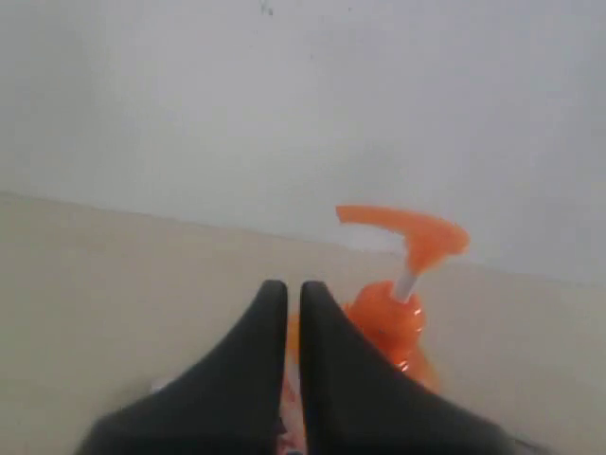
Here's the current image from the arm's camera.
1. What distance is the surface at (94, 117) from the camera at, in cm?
57.8 cm
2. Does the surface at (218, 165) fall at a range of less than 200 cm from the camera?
yes
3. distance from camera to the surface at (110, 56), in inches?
21.4 in
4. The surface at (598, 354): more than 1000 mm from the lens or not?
no
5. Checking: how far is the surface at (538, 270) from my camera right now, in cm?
81.1 cm
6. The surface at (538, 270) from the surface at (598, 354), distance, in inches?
6.8 in
